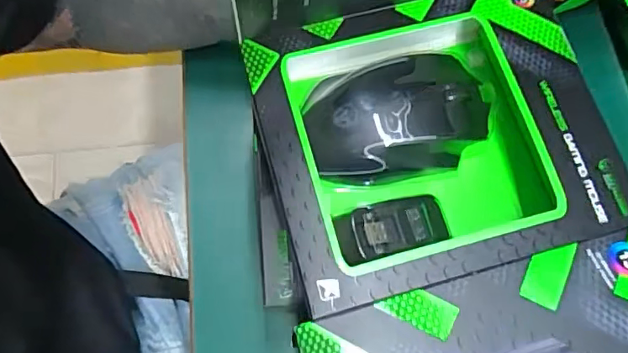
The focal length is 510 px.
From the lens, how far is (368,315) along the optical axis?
246 millimetres

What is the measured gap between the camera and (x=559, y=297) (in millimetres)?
244

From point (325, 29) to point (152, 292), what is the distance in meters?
0.326

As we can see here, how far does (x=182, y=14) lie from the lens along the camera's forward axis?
13.15 inches

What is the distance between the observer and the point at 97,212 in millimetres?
526

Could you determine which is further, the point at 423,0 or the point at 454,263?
the point at 423,0

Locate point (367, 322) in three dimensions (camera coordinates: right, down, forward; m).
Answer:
(0.026, 0.069, 0.245)

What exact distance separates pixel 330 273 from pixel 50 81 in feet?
3.372

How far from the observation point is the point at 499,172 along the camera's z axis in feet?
1.089

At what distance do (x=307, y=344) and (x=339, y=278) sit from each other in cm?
3.4

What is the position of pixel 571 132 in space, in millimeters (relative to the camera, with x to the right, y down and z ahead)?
(138, -24, 273)

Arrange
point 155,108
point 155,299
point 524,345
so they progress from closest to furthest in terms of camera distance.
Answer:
point 524,345, point 155,299, point 155,108

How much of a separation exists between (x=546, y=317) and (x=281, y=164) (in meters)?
0.148

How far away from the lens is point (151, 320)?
49.2cm

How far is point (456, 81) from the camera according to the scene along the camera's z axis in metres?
0.310

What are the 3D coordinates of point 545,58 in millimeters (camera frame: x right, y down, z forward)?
(132, -67, 291)

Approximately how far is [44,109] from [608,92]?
3.407 feet

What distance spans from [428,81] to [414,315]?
0.137m

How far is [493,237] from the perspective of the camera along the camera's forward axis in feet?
0.846

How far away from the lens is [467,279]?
253 mm

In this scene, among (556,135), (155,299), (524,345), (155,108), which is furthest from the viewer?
(155,108)

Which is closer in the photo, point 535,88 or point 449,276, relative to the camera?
point 449,276

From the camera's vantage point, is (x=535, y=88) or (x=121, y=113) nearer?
(x=535, y=88)
